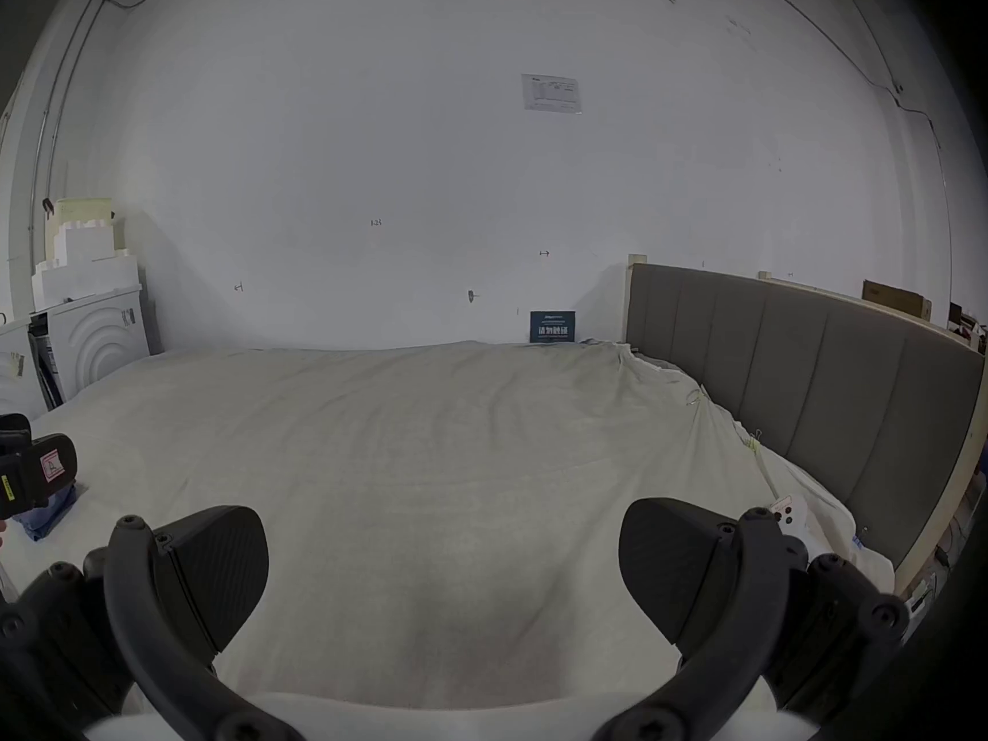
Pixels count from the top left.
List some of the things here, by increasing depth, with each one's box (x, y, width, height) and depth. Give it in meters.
1. white paper notice: [522, 74, 59, 40]; 0.952 m
2. dark blue sign: [529, 311, 46, 32]; 1.201 m

